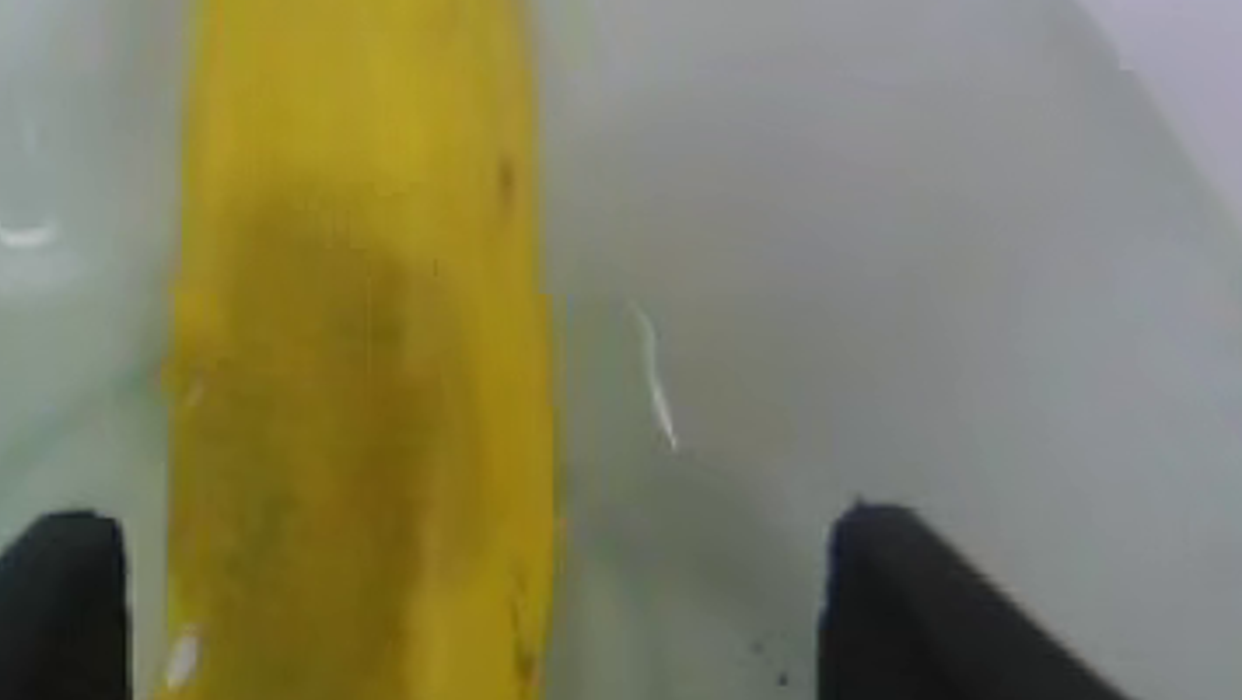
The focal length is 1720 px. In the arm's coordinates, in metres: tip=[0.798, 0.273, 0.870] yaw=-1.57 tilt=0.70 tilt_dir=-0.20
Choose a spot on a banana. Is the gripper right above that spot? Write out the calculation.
Banana: pixel (362, 414)
Going straight down, the gripper lands at: (405, 659)
Gap right in the picture ≈ -0.005 m
Gap up in the picture ≈ 0.021 m
Picture right, in the arm's axes = (cos(yaw), sin(yaw)) = (cos(-1.57), sin(-1.57)) = (0.001, -1.000)
Picture up, in the arm's axes = (-sin(yaw), cos(yaw)) = (1.000, 0.001)
Move = gap right * picture right + gap up * picture up = -0.005 * (0.001, -1.000) + 0.021 * (1.000, 0.001) = (0.021, 0.005) m
Goal = tip + move = (0.798, 0.273) + (0.021, 0.005) = (0.819, 0.278) m
Distance to move = sqrt(0.021^2 + 0.005^2) = 0.022 m
Lined up (within 0.02 m)? 0.022 >= 0.02, so no
